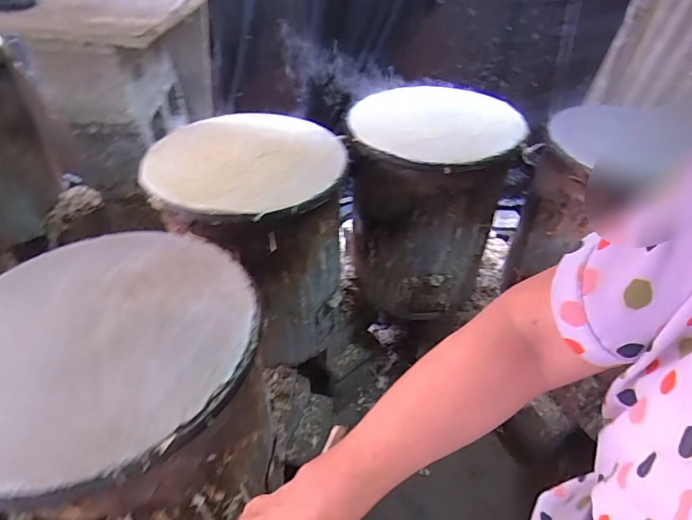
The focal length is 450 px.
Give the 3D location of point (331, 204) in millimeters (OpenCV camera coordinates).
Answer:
(-28, -105, 856)

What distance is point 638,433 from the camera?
0.27 meters

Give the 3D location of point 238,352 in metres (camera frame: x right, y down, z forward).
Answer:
(-0.127, 0.109, 0.529)

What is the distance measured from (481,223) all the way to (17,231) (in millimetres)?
1358

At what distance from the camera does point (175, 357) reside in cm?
51.8

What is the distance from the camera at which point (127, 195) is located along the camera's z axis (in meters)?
1.24

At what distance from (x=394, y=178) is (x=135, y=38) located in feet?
1.97

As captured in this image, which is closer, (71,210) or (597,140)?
(597,140)

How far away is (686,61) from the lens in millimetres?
1244

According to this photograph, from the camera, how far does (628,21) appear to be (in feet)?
4.29

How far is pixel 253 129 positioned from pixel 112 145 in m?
0.44

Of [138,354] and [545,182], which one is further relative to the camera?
[545,182]

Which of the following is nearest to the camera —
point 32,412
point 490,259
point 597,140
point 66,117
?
point 32,412

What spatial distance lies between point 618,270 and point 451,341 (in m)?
0.12

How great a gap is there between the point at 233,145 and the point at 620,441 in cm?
78.9

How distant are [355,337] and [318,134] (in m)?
0.65

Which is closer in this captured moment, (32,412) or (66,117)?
(32,412)

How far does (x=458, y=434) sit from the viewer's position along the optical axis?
0.32 metres

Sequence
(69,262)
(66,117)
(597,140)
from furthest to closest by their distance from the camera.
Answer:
(66,117)
(597,140)
(69,262)

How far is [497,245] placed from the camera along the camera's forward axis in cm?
139.1

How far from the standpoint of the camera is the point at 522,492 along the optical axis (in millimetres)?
1213

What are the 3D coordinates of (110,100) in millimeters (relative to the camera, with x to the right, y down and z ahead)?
(-549, -371, 1047)

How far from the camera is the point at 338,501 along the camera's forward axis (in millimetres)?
318
